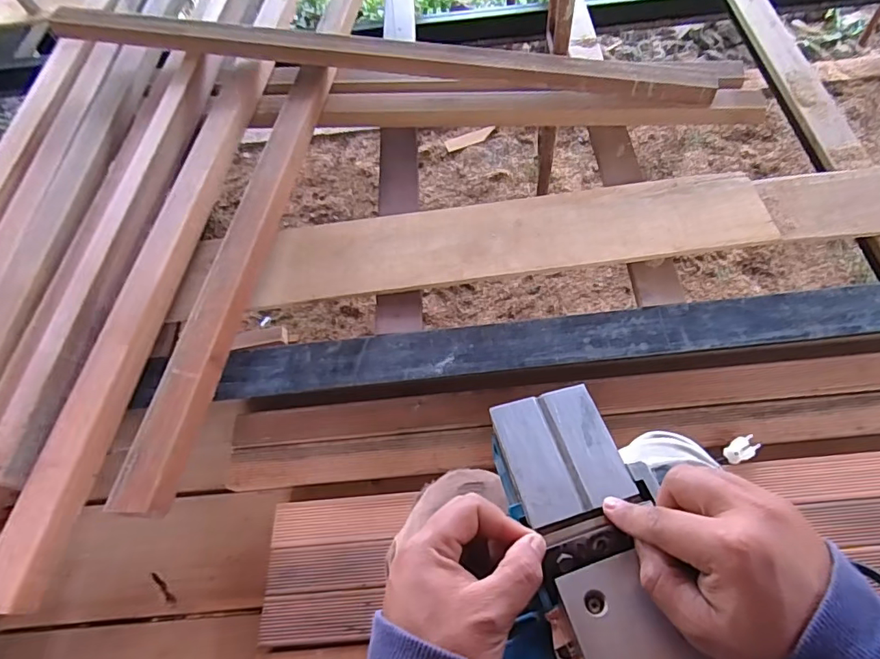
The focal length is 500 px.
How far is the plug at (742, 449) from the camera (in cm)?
83.5
